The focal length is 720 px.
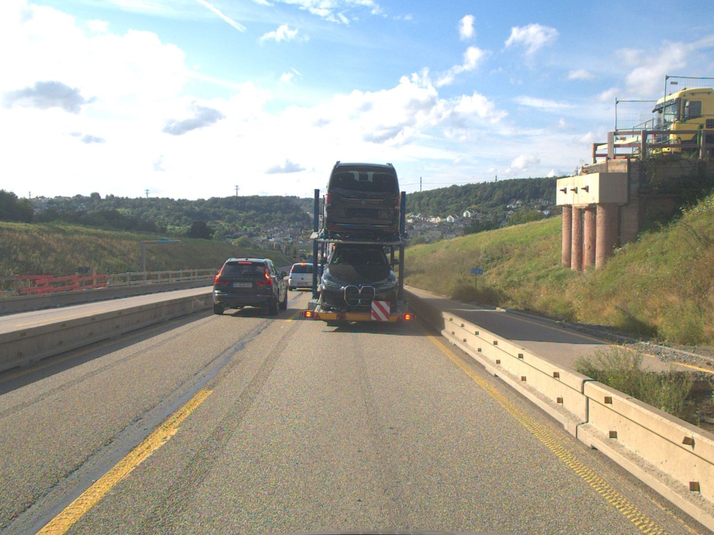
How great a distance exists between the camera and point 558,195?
118ft

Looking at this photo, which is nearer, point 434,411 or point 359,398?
point 434,411

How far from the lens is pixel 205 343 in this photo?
13400 millimetres

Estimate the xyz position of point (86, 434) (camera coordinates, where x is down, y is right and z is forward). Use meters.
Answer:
(1.40, -2.38, 6.36)

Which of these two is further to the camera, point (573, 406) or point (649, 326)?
point (649, 326)

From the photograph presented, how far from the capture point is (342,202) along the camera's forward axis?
16.9 metres

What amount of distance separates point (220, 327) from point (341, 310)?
114 inches

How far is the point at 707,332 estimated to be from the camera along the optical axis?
13738mm

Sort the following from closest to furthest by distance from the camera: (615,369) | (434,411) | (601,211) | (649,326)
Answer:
(434,411) → (615,369) → (649,326) → (601,211)

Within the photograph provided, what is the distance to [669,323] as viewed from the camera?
15.2 m

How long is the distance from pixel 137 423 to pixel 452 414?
3.11 metres

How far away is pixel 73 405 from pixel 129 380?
5.51 ft

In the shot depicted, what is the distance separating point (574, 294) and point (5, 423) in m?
21.8

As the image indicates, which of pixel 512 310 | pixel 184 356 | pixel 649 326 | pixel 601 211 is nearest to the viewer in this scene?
pixel 184 356

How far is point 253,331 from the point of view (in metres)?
16.0

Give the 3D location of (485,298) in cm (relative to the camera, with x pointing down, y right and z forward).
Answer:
(119, 522, 2916)

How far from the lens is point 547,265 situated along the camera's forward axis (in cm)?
3727

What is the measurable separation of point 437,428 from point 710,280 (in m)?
13.8

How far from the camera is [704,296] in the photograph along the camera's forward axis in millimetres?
17902

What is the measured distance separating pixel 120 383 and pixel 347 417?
3424mm

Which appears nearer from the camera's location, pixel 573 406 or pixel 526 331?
pixel 573 406

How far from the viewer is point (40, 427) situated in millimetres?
6559

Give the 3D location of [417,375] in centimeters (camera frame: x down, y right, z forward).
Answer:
(142, 83, 994)
